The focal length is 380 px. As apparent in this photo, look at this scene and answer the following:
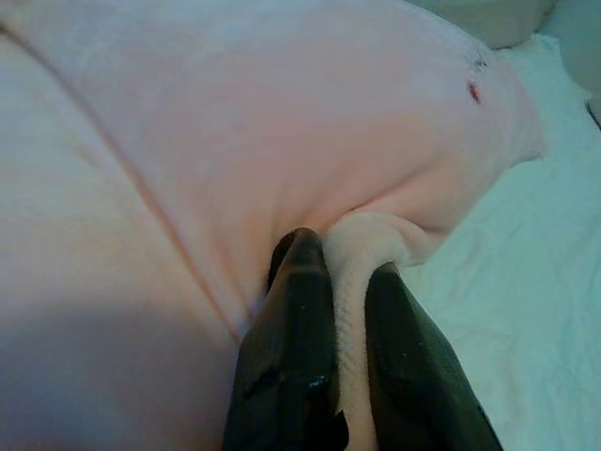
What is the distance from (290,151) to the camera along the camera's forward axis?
10.5cm

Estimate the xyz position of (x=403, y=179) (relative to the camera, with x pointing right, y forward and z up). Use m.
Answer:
(0.028, 0.105, 0.012)

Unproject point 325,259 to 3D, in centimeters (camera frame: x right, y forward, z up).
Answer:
(0.5, 8.0, -0.8)

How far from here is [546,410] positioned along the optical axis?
0.33 m

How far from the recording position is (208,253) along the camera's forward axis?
0.10 metres

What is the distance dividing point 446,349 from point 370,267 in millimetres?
19

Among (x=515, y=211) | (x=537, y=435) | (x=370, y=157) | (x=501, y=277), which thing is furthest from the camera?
(x=515, y=211)

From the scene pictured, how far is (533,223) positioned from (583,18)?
75.9cm

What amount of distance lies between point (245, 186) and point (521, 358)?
14.32 inches

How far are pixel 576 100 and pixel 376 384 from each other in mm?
1025

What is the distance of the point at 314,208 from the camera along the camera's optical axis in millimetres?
98

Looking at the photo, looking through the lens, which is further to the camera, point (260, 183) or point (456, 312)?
point (456, 312)

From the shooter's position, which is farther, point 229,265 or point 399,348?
point 229,265

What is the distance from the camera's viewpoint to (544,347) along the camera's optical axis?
377mm

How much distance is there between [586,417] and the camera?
34.9 centimetres

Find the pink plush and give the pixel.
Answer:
[283, 122]

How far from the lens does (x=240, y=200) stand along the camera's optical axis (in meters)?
0.10

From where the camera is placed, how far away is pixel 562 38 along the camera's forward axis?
3.165ft
